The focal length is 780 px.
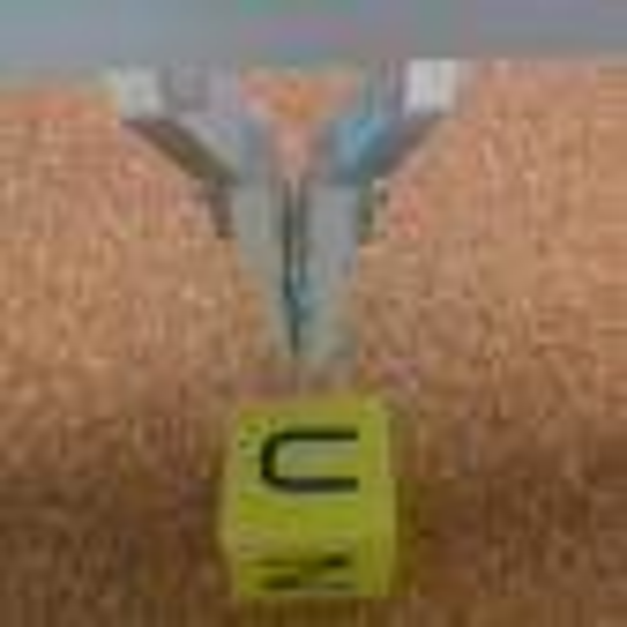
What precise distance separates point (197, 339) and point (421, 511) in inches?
3.25

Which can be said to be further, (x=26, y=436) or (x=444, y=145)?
(x=444, y=145)

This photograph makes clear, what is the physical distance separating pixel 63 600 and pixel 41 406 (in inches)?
2.20

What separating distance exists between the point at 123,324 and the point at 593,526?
0.465ft

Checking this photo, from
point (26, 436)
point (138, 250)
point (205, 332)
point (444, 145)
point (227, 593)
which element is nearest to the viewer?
point (227, 593)

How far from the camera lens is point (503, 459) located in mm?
207

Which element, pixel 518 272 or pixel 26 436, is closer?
pixel 26 436

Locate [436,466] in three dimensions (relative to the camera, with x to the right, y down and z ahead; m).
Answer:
(0.030, 0.040, 0.206)

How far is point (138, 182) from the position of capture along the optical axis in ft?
0.905

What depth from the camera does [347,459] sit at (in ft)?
0.529

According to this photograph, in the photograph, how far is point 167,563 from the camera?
0.189 m

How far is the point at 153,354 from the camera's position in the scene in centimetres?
22.9

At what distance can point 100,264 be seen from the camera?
25.2 centimetres

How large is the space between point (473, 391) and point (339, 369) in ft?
0.126

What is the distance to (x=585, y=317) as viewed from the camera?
23.9cm

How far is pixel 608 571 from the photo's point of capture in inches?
7.42

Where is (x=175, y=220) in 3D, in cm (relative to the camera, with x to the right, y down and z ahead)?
(-4.9, -3.2, 26.5)

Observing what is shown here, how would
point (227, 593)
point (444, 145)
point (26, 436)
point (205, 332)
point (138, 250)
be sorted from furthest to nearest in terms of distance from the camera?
point (444, 145) > point (138, 250) > point (205, 332) > point (26, 436) > point (227, 593)

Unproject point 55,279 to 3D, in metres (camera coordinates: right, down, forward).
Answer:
(-0.083, -0.011, 0.247)

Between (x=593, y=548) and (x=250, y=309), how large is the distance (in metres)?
0.116

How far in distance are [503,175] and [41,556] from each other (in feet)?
0.628

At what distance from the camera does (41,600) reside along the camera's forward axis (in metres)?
0.183

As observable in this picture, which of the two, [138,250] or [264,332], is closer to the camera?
[264,332]
